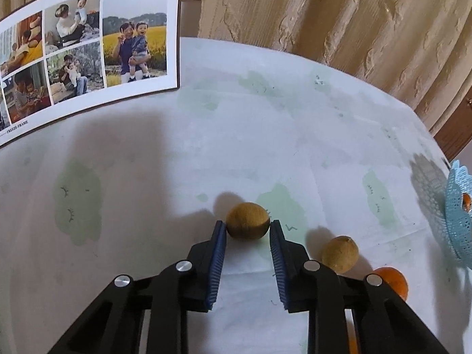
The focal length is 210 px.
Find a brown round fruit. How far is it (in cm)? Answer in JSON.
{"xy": [247, 221], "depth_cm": 12.0}
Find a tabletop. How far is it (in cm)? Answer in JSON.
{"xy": [216, 153], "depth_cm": 17.0}
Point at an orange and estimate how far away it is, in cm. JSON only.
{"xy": [394, 280], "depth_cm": 10.2}
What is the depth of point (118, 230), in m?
0.113
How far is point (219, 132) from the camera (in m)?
0.185
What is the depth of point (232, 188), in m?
0.154
